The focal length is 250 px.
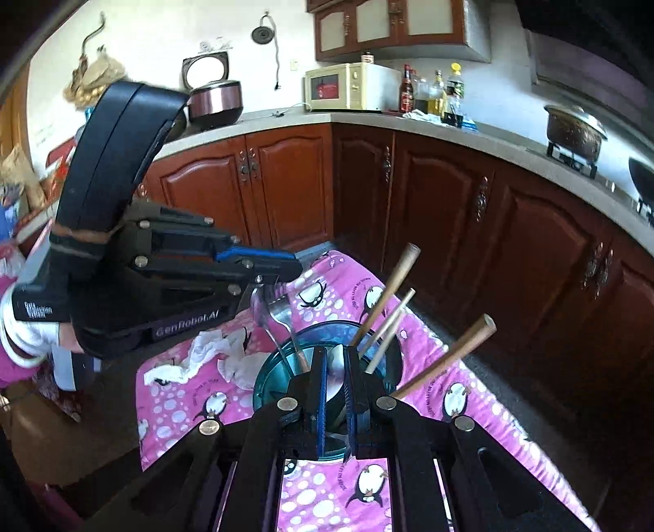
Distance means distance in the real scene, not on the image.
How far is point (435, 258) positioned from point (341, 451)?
2.853ft

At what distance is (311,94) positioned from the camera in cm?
121.5

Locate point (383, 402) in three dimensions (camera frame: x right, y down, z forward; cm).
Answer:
(1.9, 3.8, 8.0)

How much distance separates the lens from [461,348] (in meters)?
0.123

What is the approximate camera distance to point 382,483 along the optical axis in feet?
0.724

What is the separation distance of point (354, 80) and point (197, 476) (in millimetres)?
1455

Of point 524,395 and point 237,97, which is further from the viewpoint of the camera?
point 237,97

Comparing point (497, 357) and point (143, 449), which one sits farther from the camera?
point (497, 357)

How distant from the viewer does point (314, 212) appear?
50.11 inches

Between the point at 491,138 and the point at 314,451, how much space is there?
84.3cm

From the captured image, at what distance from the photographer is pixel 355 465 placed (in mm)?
241

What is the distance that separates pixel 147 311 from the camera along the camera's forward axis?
8.0 centimetres

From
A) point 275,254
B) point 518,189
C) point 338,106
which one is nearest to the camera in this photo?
point 275,254

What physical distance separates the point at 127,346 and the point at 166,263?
0.150 feet

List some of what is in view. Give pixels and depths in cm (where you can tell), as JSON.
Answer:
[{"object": "teal-rimmed utensil cup", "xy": [263, 378], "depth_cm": 21.3}, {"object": "microwave", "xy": [348, 88], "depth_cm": 99.9}, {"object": "white spoon", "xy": [335, 370]}, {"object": "crumpled white tissue", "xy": [213, 356], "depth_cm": 33.1}]

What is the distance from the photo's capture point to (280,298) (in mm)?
203

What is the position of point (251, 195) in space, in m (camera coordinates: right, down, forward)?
(-0.346, -0.420, 1.021)

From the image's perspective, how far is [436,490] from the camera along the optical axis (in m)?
0.042
